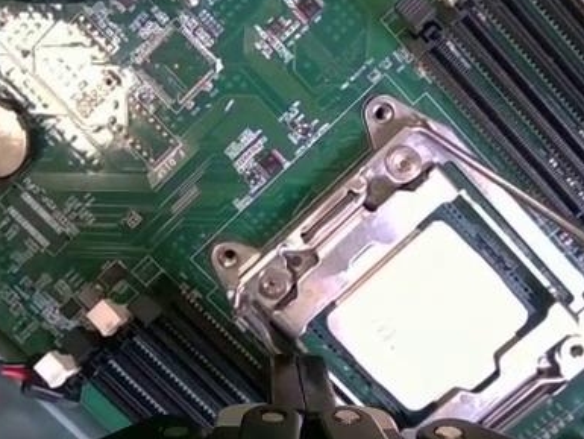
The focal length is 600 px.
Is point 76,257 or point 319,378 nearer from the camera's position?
point 319,378

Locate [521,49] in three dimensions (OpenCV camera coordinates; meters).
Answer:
(0.057, -0.043, 0.154)

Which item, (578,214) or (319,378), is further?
(578,214)

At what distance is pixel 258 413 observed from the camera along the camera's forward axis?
0.115m

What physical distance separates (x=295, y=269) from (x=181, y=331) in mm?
36

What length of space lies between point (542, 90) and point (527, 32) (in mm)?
15

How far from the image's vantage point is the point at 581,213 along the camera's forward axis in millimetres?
160

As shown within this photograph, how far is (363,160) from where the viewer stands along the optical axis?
158mm

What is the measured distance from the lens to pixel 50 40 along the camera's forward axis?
5.92 inches

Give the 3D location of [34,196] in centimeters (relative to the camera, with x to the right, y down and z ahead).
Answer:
(-7.0, -0.6, 15.8)

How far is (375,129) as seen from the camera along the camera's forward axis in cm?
15.7

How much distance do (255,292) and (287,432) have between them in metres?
0.058

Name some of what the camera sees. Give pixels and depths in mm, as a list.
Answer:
- cpu (433, 307): 160 mm
- green motherboard (143, 72): 153 mm

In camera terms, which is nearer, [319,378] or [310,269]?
[319,378]

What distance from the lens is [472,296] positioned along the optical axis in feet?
0.524

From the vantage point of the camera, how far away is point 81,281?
0.536 ft

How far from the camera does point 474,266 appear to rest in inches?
6.24

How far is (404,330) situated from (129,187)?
3.25 inches
